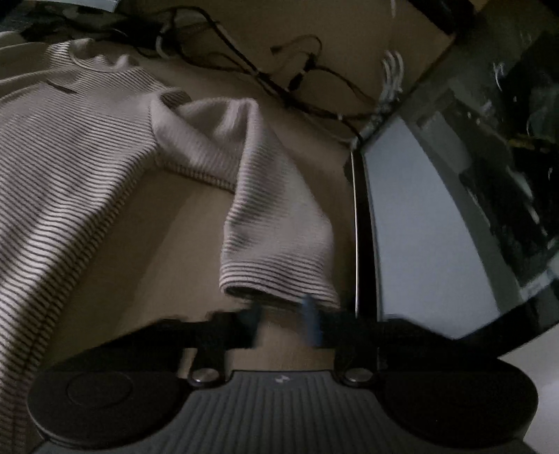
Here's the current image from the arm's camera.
What's the straight distance from the point at 390,44 over to the point at 285,125, in cm? Return JSON.
=> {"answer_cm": 22.3}
Point to a sleeve cuff. Return JSON.
=> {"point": [276, 275]}
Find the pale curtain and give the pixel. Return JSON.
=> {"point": null}
Please compute the straight-line distance between the point at 142,398 and the point at 193,429. (Unit: cm) Return JSON.
=> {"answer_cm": 1.5}
